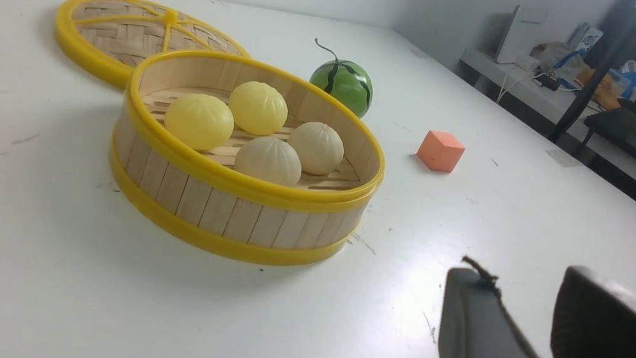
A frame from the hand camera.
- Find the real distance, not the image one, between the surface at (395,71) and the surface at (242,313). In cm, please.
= 67.5
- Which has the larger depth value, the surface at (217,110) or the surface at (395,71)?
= surface at (395,71)
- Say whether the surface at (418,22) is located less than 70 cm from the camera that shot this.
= No.
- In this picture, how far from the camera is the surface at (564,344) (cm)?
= 11.1
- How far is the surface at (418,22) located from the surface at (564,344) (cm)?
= 123.6
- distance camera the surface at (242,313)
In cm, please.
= 37.0
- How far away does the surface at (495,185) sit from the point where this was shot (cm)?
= 72.0
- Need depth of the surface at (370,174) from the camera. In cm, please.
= 49.1
